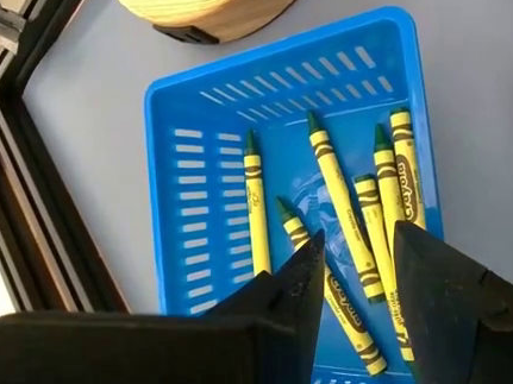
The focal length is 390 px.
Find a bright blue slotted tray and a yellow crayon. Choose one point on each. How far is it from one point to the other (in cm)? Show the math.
Bright blue slotted tray: pixel (341, 70), depth ~ 14.7 cm
Yellow crayon: pixel (364, 264), depth ~ 17.0 cm
Gap in the image plane ~ 8.0 cm
Depth gap = 17.0 - 14.7 = 2.3 cm
Straight-line distance = sqrt(gap in the image plane**2 + depth gap**2) = sqrt(8.0**2 + 2.3**2) = 8.3 cm
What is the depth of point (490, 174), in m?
0.156
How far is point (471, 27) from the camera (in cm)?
16.0
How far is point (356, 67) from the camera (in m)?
0.145
